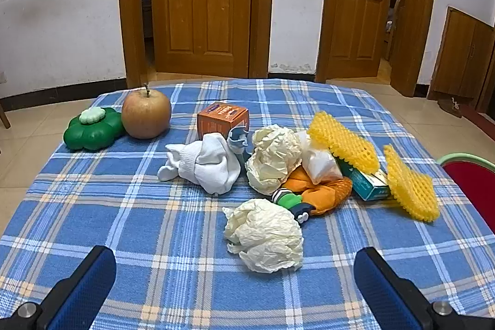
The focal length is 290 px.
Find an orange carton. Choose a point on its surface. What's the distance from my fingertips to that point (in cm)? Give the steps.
Where the fingertips would meet: at (236, 240), depth ≈ 13.1 cm
Orange carton: at (221, 116), depth ≈ 33.3 cm
Ahead = object depth - fingertip depth = 33.3 - 13.1 = 20.2 cm
Right of the fingertips ≈ -1.8 cm
Down from the fingertips ≈ -9.4 cm
Total distance = √(ahead² + right² + down²) = √(20.2² + (-1.8)² + (-9.4)²) = 22.4 cm
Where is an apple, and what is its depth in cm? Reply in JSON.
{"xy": [146, 110], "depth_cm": 33.9}
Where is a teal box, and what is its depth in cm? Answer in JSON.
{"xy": [372, 187], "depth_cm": 25.7}
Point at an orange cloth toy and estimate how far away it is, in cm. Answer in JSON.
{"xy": [328, 195], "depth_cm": 25.4}
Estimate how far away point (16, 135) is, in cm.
147.2
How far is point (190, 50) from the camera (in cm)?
208.8
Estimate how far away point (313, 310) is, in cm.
18.5
